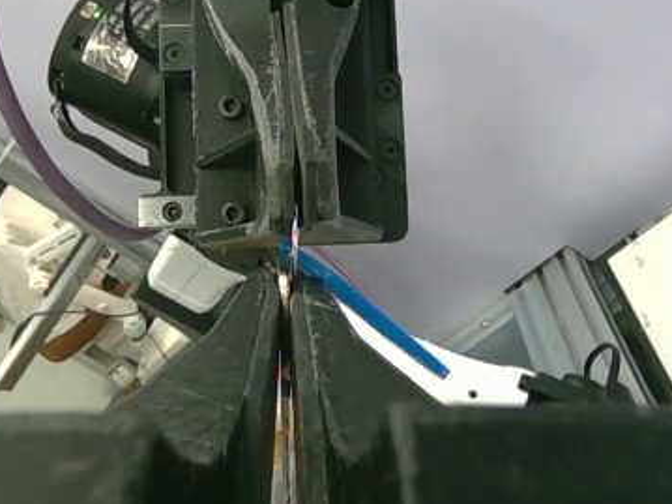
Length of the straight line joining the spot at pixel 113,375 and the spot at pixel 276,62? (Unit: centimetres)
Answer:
Close to 296 cm.
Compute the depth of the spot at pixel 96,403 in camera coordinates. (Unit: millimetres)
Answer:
It's roughly 2928 mm from the lens.
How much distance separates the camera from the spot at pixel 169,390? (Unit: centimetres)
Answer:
Roughly 9 cm from the viewpoint.
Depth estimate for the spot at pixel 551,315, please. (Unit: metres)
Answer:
The camera is 0.80 m from the spot at pixel 551,315.
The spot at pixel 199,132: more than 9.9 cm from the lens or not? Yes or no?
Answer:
Yes
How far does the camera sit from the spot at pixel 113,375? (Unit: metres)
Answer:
The depth is 2.95 m.
